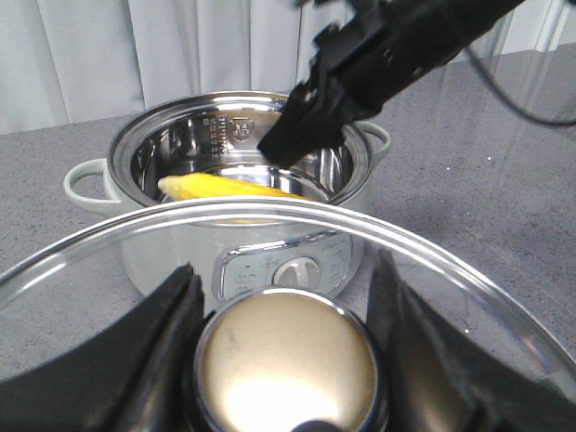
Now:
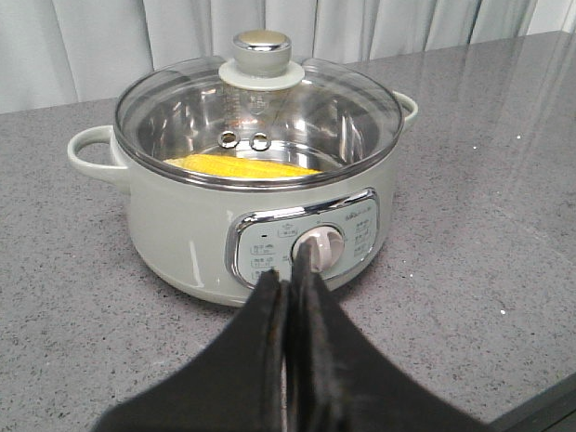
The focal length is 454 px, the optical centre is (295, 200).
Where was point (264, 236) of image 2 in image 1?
[247, 266]
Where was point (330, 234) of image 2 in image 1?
[307, 264]
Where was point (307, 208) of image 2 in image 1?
[286, 242]
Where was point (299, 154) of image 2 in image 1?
[282, 179]
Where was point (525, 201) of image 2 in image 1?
[493, 221]
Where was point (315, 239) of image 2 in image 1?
[294, 268]
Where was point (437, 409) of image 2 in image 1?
on the gripper
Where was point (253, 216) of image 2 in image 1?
[237, 249]
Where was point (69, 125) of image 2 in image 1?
[60, 148]
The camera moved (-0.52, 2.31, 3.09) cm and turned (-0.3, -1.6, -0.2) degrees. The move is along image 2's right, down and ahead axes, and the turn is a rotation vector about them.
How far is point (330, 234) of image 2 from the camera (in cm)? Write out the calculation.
Same point in image 1: (307, 264)
Lens distortion: small
With the camera's turn undone = (307, 264) rotated by (0.3, 1.6, 0.2) degrees = (319, 262)
Disparity in y = 262 - 234 = 28 px
Pixels from centre = 262 - 200 = 62 px
Depth = (focal length * move down - pixels from centre * move ahead) / disparity = (454 * 2.31 - 62 * 3.09) / 28 = (1048.74 - 191.58) / 28 = 857.16 / 28 = 30.6 cm
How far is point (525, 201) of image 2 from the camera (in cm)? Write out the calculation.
Same point in image 1: (493, 221)
Lens distortion: small
With the camera's turn undone = (493, 221) rotated by (0.3, 1.6, 0.2) degrees = (508, 220)
Disparity in y = 220 - 201 = 19 px
Pixels from centre = 220 - 200 = 20 px
Depth = (focal length * move down - pixels from centre * move ahead) / disparity = (454 * 2.31 - 20 * 3.09) / 19 = (1048.74 - 61.8) / 19 = 986.94 / 19 = 51.9 cm
